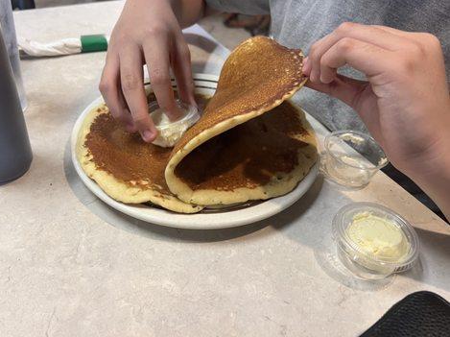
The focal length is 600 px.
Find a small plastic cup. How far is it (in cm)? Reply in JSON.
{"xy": [364, 255], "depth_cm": 47.3}
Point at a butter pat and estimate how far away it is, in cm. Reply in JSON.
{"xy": [377, 236], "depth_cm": 49.0}
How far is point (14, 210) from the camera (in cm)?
52.2
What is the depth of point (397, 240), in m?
0.487
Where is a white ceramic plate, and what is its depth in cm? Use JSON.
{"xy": [205, 214], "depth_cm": 49.9}
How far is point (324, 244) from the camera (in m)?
0.504
